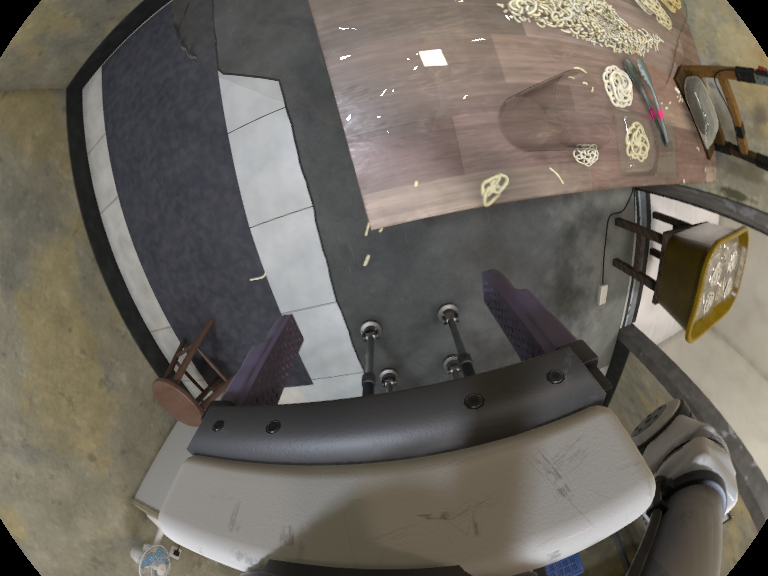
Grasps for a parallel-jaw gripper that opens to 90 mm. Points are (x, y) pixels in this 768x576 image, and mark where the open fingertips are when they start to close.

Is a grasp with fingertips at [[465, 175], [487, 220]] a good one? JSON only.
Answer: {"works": false, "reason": "slips"}

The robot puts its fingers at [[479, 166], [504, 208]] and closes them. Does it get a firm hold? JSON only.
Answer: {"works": true}

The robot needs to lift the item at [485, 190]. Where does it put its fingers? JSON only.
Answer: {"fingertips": [[485, 171], [500, 207]]}

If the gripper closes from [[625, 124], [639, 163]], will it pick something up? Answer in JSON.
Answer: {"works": true}

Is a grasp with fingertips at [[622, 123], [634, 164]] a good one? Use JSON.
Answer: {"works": true}

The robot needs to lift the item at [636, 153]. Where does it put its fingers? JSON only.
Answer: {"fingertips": [[629, 120], [635, 162]]}

